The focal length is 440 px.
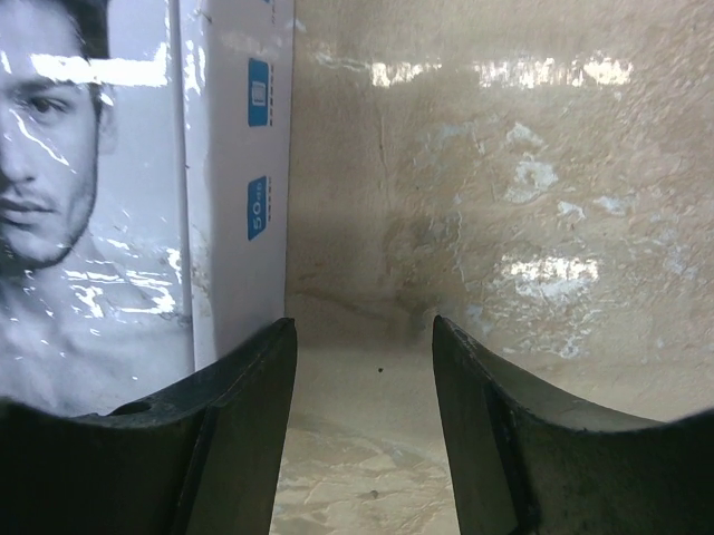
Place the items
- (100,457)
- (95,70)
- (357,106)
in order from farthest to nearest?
1. (357,106)
2. (95,70)
3. (100,457)

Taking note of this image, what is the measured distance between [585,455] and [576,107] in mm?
115

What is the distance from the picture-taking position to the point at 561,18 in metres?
0.123

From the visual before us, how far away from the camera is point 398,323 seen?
0.162 m

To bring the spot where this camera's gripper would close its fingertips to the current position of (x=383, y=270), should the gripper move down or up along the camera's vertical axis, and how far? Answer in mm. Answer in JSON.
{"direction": "up", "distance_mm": 19}

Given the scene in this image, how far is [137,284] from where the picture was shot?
0.102 meters

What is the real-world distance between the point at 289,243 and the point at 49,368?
3.12 inches

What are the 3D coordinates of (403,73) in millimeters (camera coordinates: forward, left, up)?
(133, -11, 62)

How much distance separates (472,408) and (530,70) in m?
0.099

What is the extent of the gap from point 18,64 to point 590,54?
14.2cm

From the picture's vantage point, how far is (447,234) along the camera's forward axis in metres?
0.149

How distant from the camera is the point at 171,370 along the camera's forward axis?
10.9 centimetres

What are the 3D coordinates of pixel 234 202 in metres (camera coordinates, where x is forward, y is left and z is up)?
(0.108, 0.032, 0.018)

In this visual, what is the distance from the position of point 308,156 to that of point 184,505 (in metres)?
0.110

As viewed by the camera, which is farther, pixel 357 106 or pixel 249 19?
pixel 357 106

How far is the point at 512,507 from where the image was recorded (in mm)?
68

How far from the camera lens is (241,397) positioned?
0.086m

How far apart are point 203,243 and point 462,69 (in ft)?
0.299

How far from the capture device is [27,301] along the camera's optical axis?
0.106 metres

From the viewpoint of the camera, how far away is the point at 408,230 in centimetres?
15.0

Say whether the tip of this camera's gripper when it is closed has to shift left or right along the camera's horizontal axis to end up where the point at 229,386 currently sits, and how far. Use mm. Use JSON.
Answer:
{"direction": "left", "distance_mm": 26}

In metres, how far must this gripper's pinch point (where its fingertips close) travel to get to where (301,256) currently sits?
0.034

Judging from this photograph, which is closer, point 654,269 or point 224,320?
point 224,320

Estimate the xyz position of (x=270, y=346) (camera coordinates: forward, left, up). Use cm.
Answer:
(11.3, 2.5, -1.8)

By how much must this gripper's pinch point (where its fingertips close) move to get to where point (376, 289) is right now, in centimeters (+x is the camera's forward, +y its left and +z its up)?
(1.0, -0.5, 1.3)

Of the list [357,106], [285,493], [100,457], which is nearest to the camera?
[100,457]

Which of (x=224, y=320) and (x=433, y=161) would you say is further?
(x=433, y=161)
